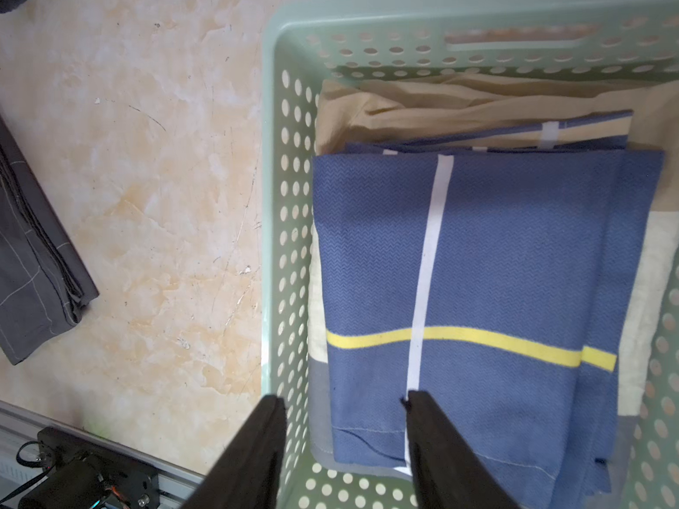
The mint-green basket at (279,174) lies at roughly 17.5 cm from the camera.
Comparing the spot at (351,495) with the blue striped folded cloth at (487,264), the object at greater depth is the spot at (351,495).
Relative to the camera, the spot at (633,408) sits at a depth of 17.2 cm.
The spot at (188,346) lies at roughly 31.9 cm from the camera.
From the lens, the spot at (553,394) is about 17.2 cm away.
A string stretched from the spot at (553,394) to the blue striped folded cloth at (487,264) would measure 8.1 cm.
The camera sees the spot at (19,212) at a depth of 33.0 cm.
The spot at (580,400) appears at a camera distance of 17.0 cm.
